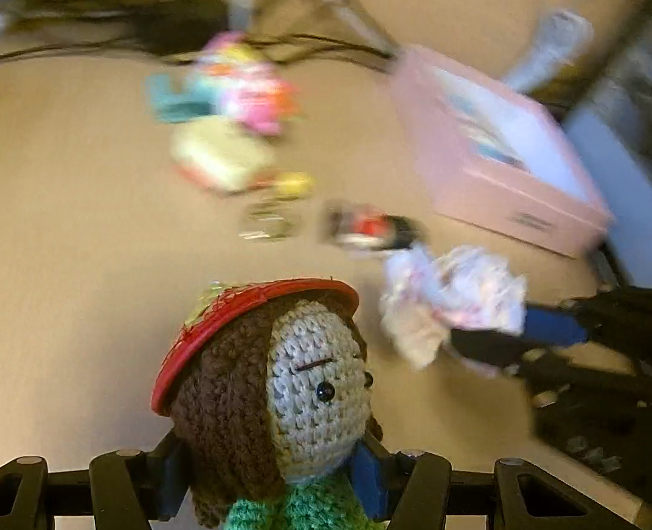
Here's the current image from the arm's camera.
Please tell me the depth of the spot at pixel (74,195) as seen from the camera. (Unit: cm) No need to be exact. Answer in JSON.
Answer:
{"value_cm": 22}
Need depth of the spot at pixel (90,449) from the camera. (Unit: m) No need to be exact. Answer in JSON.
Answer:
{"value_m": 0.15}
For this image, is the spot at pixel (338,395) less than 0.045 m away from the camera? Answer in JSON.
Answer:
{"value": false}
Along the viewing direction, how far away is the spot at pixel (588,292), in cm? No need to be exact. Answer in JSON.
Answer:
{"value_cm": 42}
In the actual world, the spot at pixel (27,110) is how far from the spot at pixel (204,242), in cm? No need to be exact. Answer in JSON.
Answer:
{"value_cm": 16}
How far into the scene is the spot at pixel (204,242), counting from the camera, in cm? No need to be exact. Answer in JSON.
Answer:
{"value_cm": 24}
